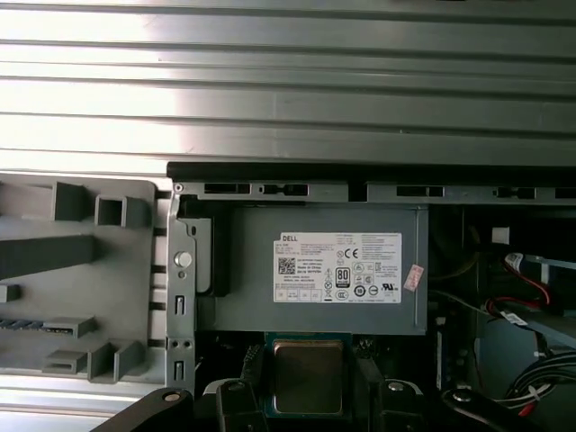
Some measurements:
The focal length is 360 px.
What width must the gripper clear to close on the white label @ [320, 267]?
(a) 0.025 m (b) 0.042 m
b
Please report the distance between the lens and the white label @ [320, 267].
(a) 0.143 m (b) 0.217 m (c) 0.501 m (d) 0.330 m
b
